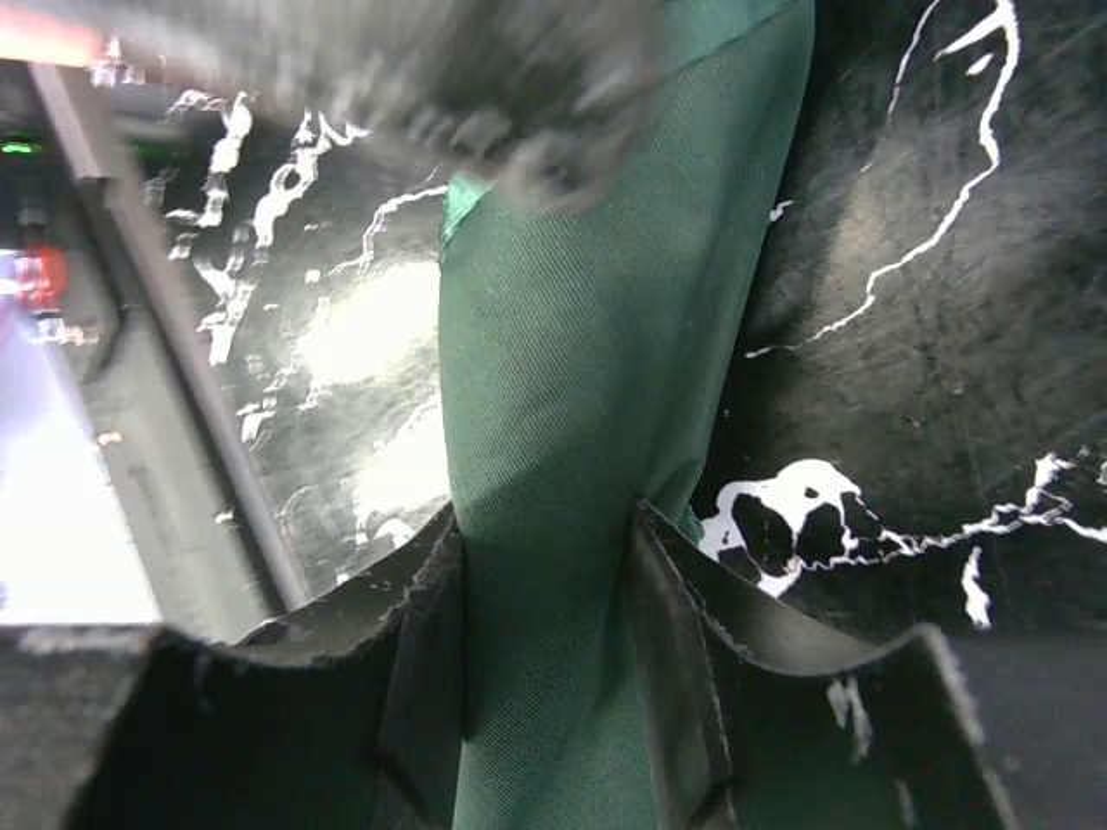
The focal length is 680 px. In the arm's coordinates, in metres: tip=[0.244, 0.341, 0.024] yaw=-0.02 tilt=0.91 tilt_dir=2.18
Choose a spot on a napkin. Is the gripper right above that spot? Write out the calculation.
Napkin: pixel (588, 346)
Spot straight below the gripper: (593, 494)
Gap right in the picture ~ 0.025 m
Gap up in the picture ~ 0.039 m
Picture right, in the arm's axes = (cos(yaw), sin(yaw)) = (cos(-0.02), sin(-0.02)) = (1.000, -0.020)
Picture up, in the arm's axes = (-sin(yaw), cos(yaw)) = (0.020, 1.000)
Move = gap right * picture right + gap up * picture up = 0.025 * (1.000, -0.020) + 0.039 * (0.020, 1.000) = (0.026, 0.038) m
Goal = tip + move = (0.244, 0.341) + (0.026, 0.038) = (0.270, 0.379) m
Distance to move = sqrt(0.026**2 + 0.038**2) = 0.046 m
Lined up (within 0.02 m)? 0.046 >= 0.02, so no
